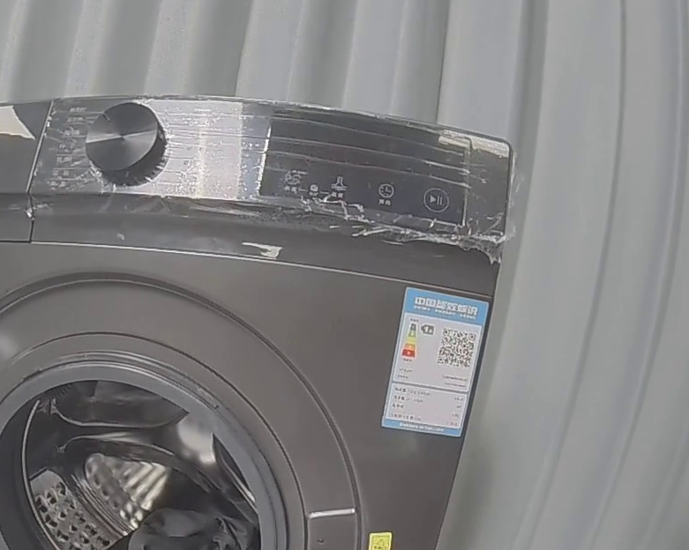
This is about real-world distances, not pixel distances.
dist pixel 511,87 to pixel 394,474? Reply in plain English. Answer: Best guess: 831 mm.
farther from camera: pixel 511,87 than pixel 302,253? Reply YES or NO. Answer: YES
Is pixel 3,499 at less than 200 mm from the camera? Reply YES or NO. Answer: NO
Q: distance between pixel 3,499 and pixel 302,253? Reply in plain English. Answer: It comes to 402 mm.
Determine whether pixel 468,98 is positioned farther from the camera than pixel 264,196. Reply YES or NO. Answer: YES
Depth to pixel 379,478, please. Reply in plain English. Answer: Estimated at 345 mm.
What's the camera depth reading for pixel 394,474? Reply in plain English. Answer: 345 mm, roughly.
